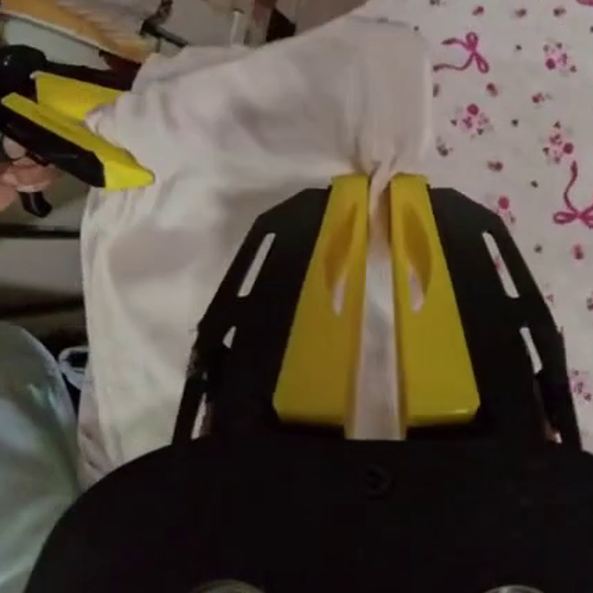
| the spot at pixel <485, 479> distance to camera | 5.0 centimetres |
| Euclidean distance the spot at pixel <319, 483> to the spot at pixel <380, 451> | 1.0 centimetres |
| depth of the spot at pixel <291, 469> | 5.7 centimetres |
